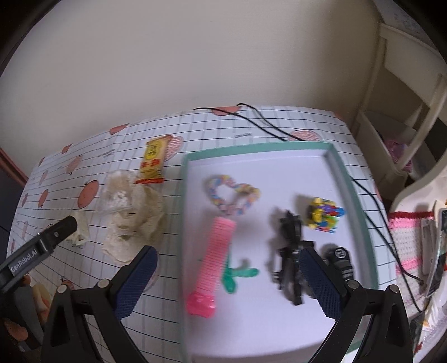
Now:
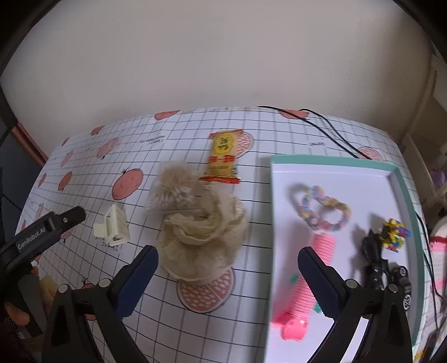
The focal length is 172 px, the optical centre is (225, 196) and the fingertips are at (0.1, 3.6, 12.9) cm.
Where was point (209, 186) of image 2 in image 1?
[134, 188]
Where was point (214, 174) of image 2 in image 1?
[144, 177]
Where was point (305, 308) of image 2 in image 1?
[209, 287]
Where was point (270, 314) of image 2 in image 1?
[183, 293]
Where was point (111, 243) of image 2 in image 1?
[77, 243]
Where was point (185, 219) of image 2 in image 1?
[121, 216]
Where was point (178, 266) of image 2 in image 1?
[120, 254]
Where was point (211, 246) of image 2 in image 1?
[136, 236]
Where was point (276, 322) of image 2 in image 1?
[188, 300]
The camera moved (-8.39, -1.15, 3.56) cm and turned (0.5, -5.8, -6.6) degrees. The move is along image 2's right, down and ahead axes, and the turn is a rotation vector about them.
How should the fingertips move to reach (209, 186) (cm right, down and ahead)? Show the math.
In image 1: (134, 188)
Lens distortion: too large to triangulate
Estimated depth: about 18.8 cm
Right of the camera = (x - centre x) * depth / focal length = (209 - 225) * 18.8 / 172 = -1.7 cm
Down from the camera = (y - centre y) * depth / focal length = (186 - 196) * 18.8 / 172 = -1.1 cm
Offset = (right, down, depth) - fingertips = (-1.7, -1.1, 18.8) - (0.1, 3.6, 12.9) = (-1.8, -4.7, 5.9) cm
Between the fingers? no
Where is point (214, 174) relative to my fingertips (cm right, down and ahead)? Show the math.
In image 1: (144, 177)
Lens distortion: too large to triangulate
Estimated depth: about 22.8 cm
Right of the camera = (x - centre x) * depth / focal length = (214 - 225) * 22.8 / 172 = -1.5 cm
Down from the camera = (y - centre y) * depth / focal length = (174 - 196) * 22.8 / 172 = -2.9 cm
Offset = (right, down, depth) - fingertips = (-1.5, -2.9, 22.8) - (0.1, 3.6, 12.9) = (-1.6, -6.5, 9.9) cm
Between the fingers? no
